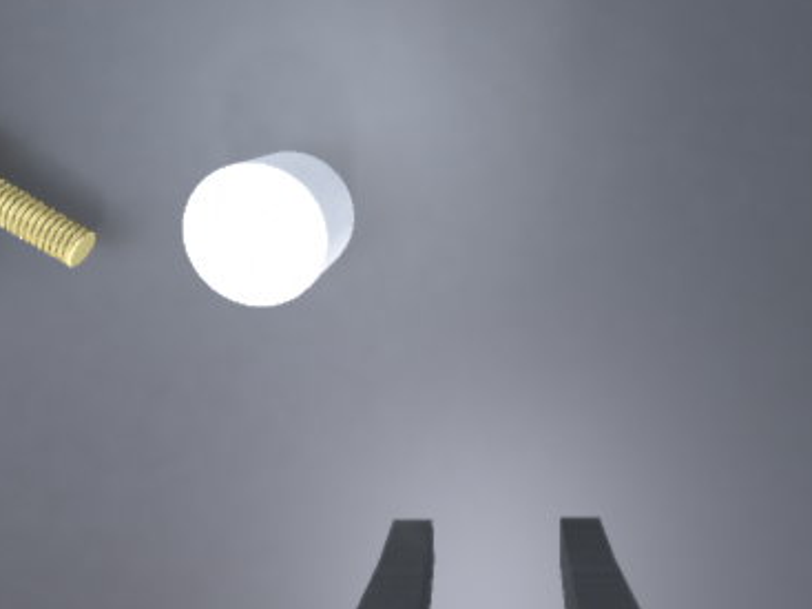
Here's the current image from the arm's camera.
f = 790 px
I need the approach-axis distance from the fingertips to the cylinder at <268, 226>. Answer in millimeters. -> Looking down the gripper's axis, the fingertips are behind the cylinder at <268, 226> by 58 mm.
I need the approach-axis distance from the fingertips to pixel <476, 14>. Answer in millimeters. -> Looking down the gripper's axis, the fingertips are behind pixel <476, 14> by 90 mm.
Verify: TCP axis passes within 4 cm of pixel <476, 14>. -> No.
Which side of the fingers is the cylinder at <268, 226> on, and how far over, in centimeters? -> The lateral move that lines the hand up with the cylinder at <268, 226> is 4.7 cm to the left.
